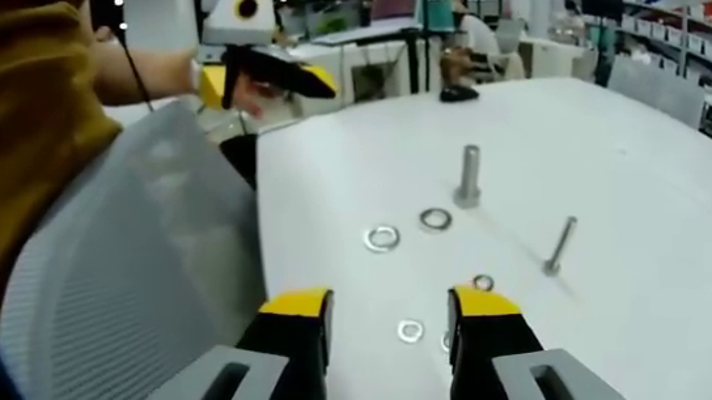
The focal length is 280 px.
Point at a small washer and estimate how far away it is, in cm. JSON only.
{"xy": [380, 239], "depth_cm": 26.3}
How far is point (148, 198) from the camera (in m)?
0.172
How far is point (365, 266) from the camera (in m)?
0.235
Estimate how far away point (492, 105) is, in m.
0.592
